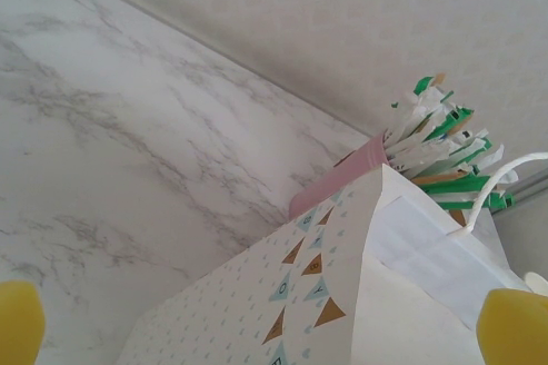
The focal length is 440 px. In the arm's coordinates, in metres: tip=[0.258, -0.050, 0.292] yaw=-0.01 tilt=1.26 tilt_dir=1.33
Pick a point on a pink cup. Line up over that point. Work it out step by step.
Pink cup: at (370, 155)
Going straight down, the gripper lands: below the picture
Gap right in the picture ≈ 0.240 m
Gap up in the picture ≈ 0.269 m
Picture right, in the arm's axes = (cos(yaw), sin(yaw)) = (cos(-0.01), sin(-0.01)) = (1.000, -0.010)
Picture up, in the arm's axes = (-sin(yaw), cos(yaw)) = (0.010, 1.000)
Move = gap right × picture right + gap up × picture up = 0.240 × (1.000, -0.010) + 0.269 × (0.010, 1.000) = (0.243, 0.267) m
Target = tip + move = (0.258, -0.050) + (0.243, 0.267) = (0.501, 0.217) m
Length of the move = √(0.243² + 0.267²) = 0.361 m
Lined up before the move (within 0.02 m)? 0.361 ≥ 0.02, so no
